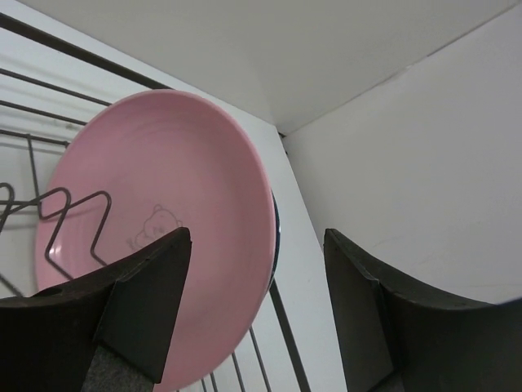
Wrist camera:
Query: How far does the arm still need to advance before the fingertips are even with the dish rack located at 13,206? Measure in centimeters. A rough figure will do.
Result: 7 cm
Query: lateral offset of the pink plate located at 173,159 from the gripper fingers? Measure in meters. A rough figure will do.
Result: 0.06 m left
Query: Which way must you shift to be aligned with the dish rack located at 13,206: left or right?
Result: Left
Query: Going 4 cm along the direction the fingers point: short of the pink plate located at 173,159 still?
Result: Yes
